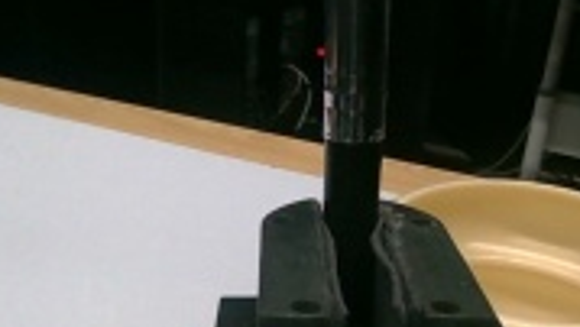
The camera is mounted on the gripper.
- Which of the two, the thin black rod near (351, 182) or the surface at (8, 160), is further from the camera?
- That's the surface at (8, 160).
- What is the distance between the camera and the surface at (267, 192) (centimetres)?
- 45.0 centimetres.
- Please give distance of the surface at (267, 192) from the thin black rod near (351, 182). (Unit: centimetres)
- It's about 35.1 centimetres.
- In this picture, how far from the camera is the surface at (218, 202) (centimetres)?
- It's 43.6 centimetres away.
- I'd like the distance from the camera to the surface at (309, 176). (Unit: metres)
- 0.472 metres, roughly.
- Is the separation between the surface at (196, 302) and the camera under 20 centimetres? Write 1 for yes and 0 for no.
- 0
